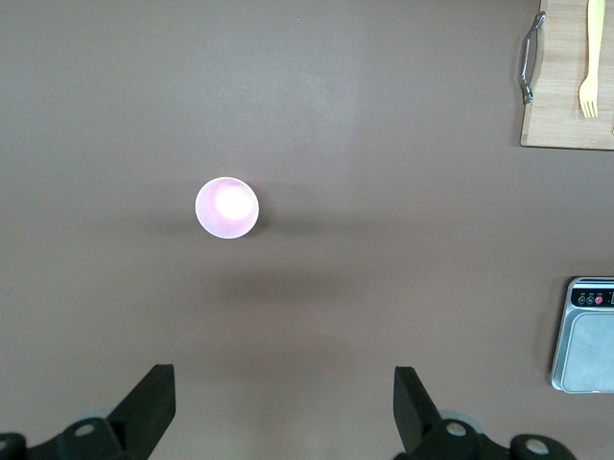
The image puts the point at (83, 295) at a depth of 544 millimetres.
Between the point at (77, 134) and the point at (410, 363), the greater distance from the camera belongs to the point at (410, 363).
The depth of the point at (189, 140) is 508 millimetres.
